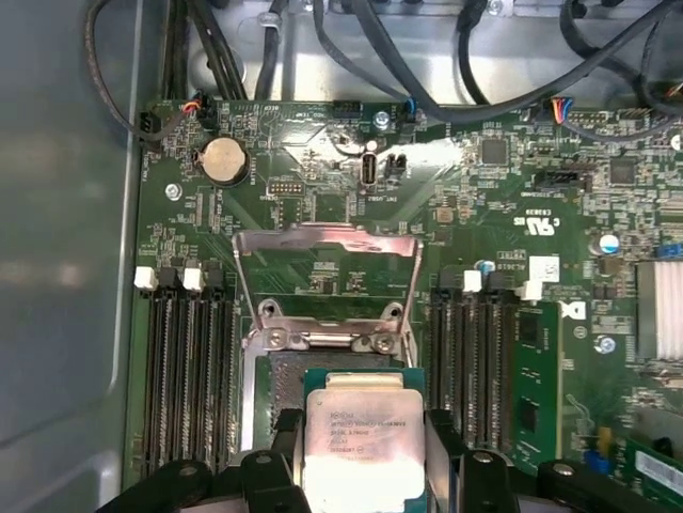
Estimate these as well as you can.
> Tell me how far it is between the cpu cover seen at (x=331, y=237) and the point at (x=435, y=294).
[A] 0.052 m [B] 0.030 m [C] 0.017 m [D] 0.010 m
A
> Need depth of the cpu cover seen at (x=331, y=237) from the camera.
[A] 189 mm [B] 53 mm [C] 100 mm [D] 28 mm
A
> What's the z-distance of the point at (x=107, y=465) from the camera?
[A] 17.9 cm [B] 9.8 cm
A
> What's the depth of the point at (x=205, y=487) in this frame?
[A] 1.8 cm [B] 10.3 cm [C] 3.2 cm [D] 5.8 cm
B
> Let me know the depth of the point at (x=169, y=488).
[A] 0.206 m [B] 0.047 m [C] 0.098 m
C
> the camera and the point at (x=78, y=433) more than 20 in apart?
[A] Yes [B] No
B
